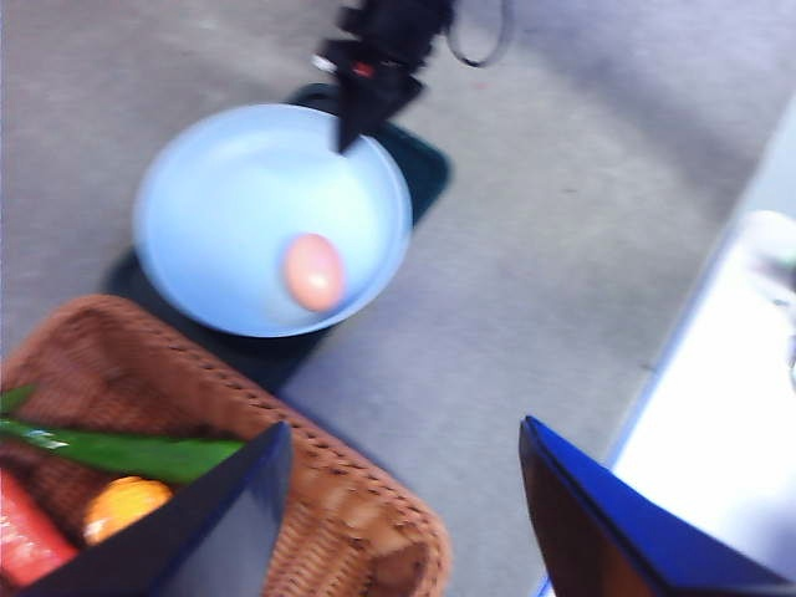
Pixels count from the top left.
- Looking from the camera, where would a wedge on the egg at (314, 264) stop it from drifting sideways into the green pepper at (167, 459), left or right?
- Left.
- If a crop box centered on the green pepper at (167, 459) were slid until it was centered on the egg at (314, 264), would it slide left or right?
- Right.
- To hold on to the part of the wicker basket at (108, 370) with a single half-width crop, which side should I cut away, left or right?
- Right.
